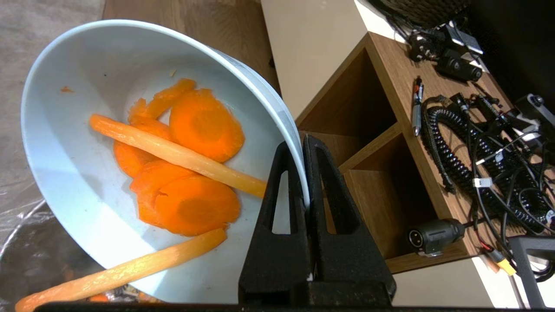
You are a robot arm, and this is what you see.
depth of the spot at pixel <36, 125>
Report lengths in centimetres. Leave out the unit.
12.9

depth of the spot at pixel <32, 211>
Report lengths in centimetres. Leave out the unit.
25.2

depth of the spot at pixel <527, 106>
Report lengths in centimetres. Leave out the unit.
50.3

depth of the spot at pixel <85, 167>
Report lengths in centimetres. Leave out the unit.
15.6

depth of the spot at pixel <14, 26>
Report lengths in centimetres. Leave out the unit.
66.6

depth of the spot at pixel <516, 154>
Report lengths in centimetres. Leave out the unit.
38.9

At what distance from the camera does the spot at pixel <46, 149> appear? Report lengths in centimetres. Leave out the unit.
13.8

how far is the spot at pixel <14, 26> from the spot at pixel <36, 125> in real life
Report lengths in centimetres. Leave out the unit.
80.0

